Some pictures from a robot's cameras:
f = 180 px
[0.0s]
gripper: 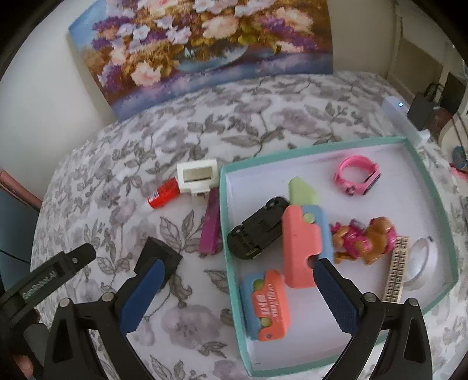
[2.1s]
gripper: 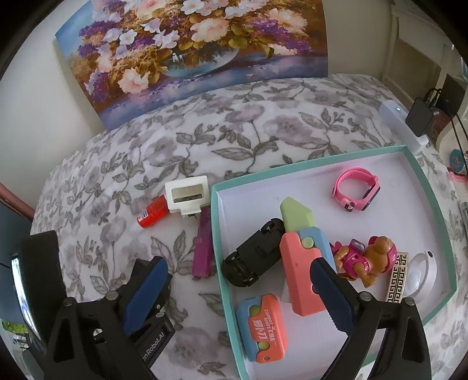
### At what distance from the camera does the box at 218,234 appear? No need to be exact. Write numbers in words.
eighteen centimetres

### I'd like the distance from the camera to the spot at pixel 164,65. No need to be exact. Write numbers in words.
twenty-eight centimetres

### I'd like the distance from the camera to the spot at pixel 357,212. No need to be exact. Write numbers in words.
eighteen centimetres

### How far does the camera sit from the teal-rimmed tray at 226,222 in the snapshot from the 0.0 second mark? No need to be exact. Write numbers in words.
nineteen centimetres

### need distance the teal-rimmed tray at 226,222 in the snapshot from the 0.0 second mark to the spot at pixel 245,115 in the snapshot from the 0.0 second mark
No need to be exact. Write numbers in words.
twenty centimetres

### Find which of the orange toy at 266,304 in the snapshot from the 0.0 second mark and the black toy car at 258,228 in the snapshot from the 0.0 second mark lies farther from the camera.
the black toy car

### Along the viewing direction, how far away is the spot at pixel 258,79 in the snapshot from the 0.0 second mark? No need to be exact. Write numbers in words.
thirty-three centimetres

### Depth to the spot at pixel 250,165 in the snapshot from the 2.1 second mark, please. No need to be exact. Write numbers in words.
twenty-three centimetres

